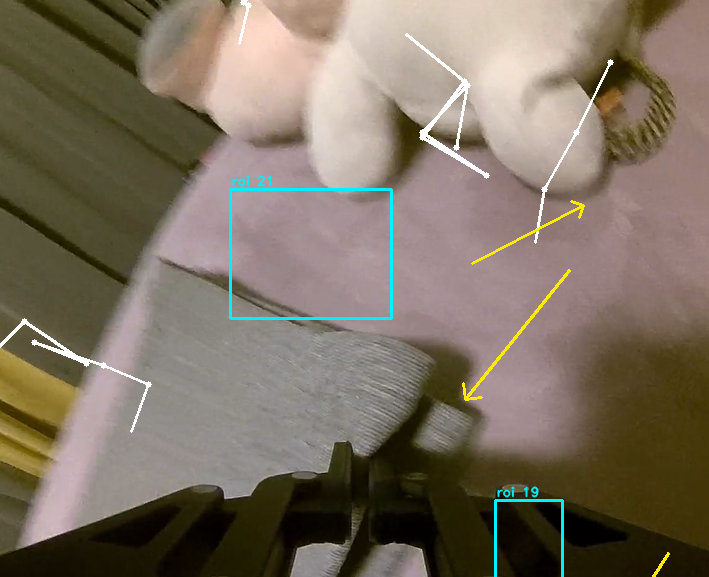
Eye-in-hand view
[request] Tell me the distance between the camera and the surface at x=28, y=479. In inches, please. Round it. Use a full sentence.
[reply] The surface at x=28, y=479 appears at a camera distance of 41 inches.
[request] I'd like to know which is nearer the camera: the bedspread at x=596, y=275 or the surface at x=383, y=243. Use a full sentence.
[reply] The bedspread at x=596, y=275 and the surface at x=383, y=243 differ in depth, and the closer of them is the bedspread at x=596, y=275.
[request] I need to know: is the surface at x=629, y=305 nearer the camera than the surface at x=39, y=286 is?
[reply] Yes.
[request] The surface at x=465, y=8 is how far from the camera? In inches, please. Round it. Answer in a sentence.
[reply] The camera's distance to the surface at x=465, y=8 comes out to 7 inches.
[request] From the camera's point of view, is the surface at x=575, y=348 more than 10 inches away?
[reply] No.
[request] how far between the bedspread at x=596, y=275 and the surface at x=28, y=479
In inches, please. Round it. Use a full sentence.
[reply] Taking depth into account, the bedspread at x=596, y=275 and the surface at x=28, y=479 are 59 inches apart.
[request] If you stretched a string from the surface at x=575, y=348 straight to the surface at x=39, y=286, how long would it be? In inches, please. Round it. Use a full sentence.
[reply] Measured in 3D, the distance from the surface at x=575, y=348 to the surface at x=39, y=286 is 50 inches.
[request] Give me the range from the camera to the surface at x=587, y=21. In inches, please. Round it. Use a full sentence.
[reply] Along the camera's viewing axis, the surface at x=587, y=21 is 7 inches out.
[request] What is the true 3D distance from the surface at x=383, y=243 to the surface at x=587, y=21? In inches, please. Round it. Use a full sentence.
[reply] Measured point to point, the surface at x=383, y=243 and the surface at x=587, y=21 are 7 inches apart.
